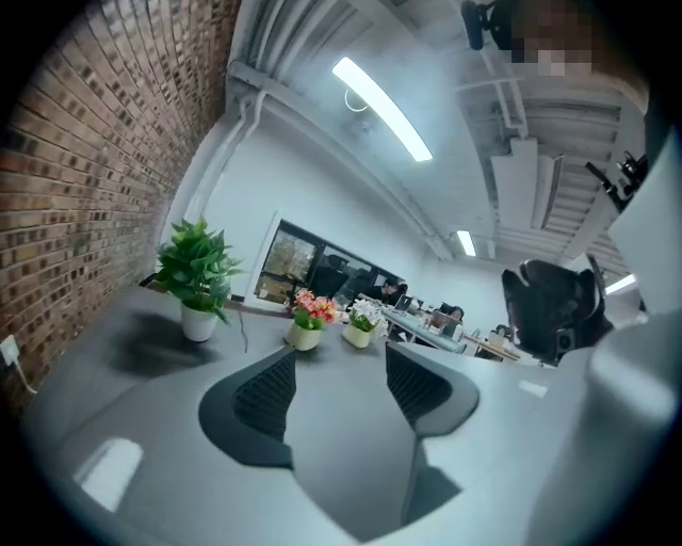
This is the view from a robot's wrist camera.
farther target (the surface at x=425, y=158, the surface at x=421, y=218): the surface at x=421, y=218
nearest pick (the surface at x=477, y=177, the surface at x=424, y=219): the surface at x=477, y=177
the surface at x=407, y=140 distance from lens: 1.2m
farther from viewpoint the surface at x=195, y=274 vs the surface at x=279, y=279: the surface at x=279, y=279
